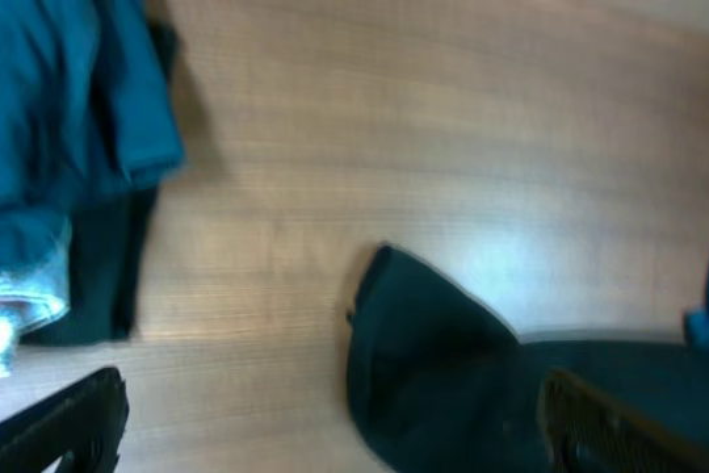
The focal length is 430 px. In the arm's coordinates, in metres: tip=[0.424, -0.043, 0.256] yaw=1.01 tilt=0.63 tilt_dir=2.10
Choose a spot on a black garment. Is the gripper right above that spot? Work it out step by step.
Black garment: pixel (444, 375)
Spot straight below the gripper: (228, 305)
Error right in the image ≈ 0.192 m
Error up in the image ≈ -0.063 m
Image right, in the arm's axes = (cos(yaw), sin(yaw)) = (cos(1.01), sin(1.01)) = (0.532, 0.847)
Image up, in the arm's axes = (-sin(yaw), cos(yaw)) = (-0.847, 0.532)
Move = error right × image right + error up × image up = 0.192 × (0.532, 0.847) + (-0.063) × (-0.847, 0.532) = (0.156, 0.129) m
New position = tip + move = (0.424, -0.043) + (0.156, 0.129) = (0.580, 0.086) m
Distance to move = √(0.156² + 0.129²) = 0.202 m
Lined up (within 0.02 m)? 0.202 ≥ 0.02, so no
